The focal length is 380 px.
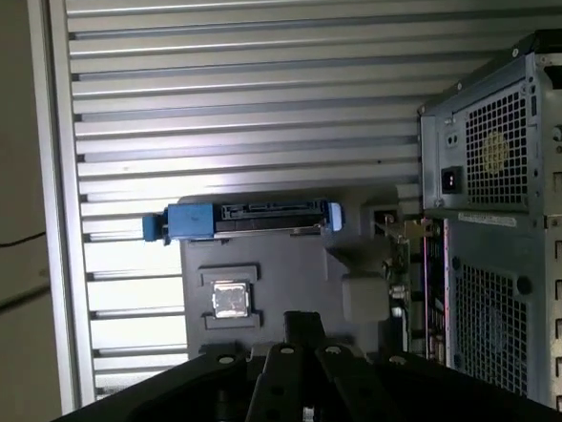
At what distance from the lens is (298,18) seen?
1.227ft

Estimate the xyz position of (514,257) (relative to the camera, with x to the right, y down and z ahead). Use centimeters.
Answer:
(14.7, 2.9, 23.6)

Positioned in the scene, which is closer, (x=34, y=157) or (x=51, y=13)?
(x=51, y=13)

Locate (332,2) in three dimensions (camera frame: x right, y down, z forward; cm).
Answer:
(5.1, -20.5, 37.5)

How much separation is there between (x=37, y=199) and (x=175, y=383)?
4.043 ft

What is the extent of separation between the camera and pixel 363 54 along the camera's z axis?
0.376 meters

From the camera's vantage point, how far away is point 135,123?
1.220ft

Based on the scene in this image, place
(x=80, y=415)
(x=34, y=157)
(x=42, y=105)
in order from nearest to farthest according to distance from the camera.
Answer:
(x=80, y=415) < (x=42, y=105) < (x=34, y=157)

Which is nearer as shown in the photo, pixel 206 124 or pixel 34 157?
pixel 206 124

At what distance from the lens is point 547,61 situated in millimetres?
213

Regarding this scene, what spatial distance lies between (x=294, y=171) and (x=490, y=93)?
17.8 cm

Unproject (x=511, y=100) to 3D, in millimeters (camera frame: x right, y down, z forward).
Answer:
(157, -75, 258)

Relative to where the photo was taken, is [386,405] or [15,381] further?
[15,381]

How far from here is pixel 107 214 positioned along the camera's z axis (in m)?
0.373

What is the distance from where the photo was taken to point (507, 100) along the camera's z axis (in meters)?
0.258

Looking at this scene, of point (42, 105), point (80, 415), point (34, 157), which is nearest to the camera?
point (80, 415)

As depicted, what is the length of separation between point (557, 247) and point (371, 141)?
0.202 metres

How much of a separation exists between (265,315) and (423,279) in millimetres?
161

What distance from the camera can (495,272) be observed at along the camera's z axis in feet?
0.840

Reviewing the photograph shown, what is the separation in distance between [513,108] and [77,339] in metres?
0.429

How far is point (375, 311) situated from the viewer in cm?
23.5

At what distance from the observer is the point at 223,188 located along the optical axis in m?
0.375

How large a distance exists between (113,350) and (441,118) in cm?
39.5
